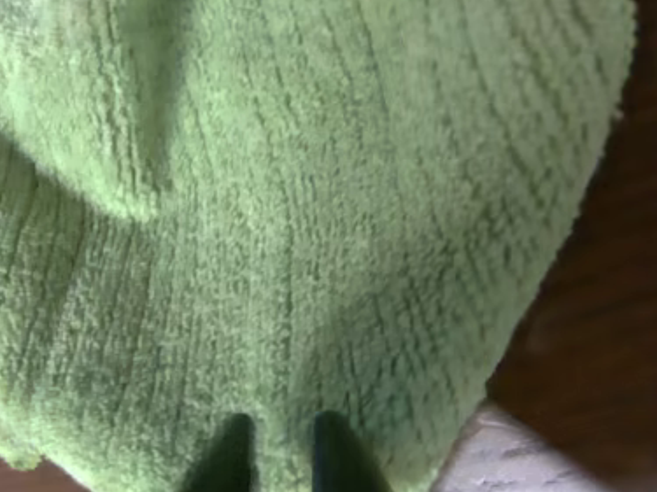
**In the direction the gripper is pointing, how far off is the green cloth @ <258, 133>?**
5.2 centimeters

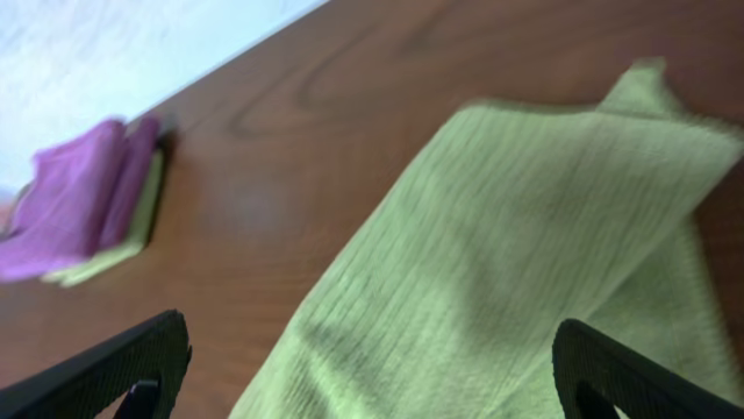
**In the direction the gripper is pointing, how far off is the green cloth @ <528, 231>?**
8.7 centimeters

